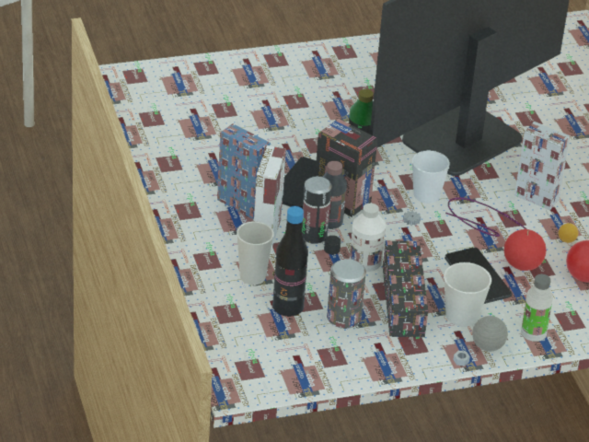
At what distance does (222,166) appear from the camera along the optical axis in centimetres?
427.9

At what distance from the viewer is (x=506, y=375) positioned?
400.3 cm

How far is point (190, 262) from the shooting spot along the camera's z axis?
4183mm

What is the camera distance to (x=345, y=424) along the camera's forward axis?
5181 mm

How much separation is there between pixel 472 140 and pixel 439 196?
0.197 m

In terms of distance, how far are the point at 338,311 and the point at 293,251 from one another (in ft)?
0.487

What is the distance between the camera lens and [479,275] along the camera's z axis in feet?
13.393

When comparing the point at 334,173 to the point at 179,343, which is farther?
the point at 334,173

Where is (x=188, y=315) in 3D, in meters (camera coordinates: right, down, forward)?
(-0.192, 0.170, 3.881)

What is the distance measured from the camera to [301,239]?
3.985 m

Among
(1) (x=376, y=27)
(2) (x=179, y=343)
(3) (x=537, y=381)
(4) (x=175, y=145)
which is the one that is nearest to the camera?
(2) (x=179, y=343)

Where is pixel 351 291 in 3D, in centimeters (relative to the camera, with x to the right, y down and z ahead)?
(10.5, 13.1, 399.7)

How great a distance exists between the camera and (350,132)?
427.1 centimetres

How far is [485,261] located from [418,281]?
20.8 cm

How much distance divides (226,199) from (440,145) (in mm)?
496

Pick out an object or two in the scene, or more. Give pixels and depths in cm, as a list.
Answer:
- ball (490, 333): 399.0 cm
- box (352, 160): 424.0 cm

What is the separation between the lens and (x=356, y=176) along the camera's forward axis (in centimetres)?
425.8

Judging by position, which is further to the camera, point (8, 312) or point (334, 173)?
point (8, 312)
